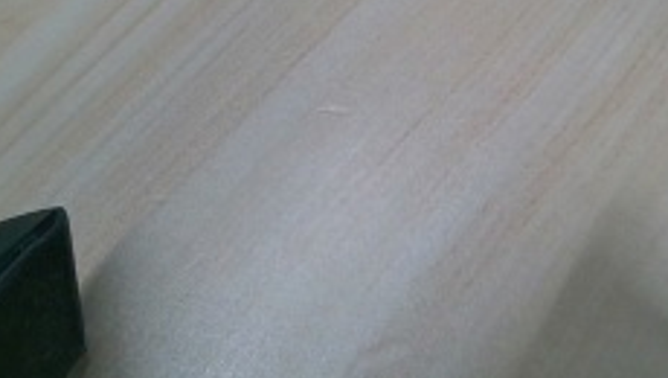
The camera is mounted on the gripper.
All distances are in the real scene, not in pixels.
distance the spot at pixel (483, 53) and the spot at pixel (268, 126)
Tell me briefly.
Close to 44 millimetres.
Along the viewing direction, how far away is the spot at pixel (370, 362)? Tell me briefly.
96 millimetres from the camera.
Does the spot at pixel (155, 274) fall at a range of less than 40 millimetres from the camera?
no
How far back from the lens is the spot at pixel (376, 4)? Tell me briefly.
Somewhere near 127 millimetres.
Tell me the distance between the camera and the spot at pixel (483, 53). Tell me briefly.
Roughly 122 millimetres.
Between the spot at pixel (498, 204) and the spot at pixel (376, 4), what's the distance? Tell me briefly.
Close to 48 millimetres.
